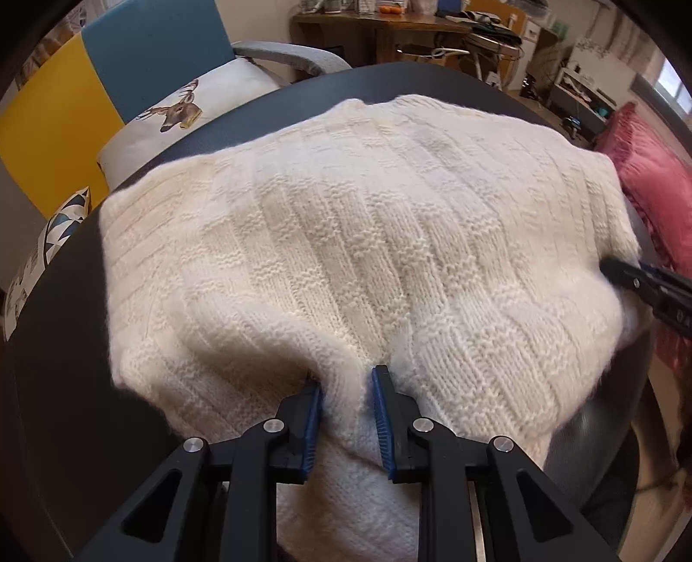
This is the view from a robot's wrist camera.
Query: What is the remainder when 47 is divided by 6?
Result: The remainder is 5, since 6 times 7 is 42.
Query: Give me the direct distance from the cream knitted sweater at (368, 225) to the surface at (471, 314). Tell me briefly.
Result: Looks like 6.2 centimetres.
Query: What distance is the cream knitted sweater at (368, 225) from the camera at? Answer in a sentence.
Result: I'd estimate 12.4 centimetres.
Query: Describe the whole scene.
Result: A cream knitted garment lies bunched up on a dark round surface, with black gripper jaws pressing into it from the bottom of the view and another dark gripper touching it at the right. Around it are a blue and yellow chair back, patterned cushions and a pink cushion. A cluttered wooden desk stands in the background.
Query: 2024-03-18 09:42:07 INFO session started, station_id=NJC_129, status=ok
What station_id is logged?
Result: The station_id is NJC_129.
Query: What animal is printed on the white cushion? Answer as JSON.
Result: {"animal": "deer"}
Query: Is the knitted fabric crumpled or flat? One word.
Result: Crumpled
Query: For this image, determine the depth of the surface at (393, 240). Tell me briefly.
Result: Roughly 12.1 centimetres from the viewpoint.
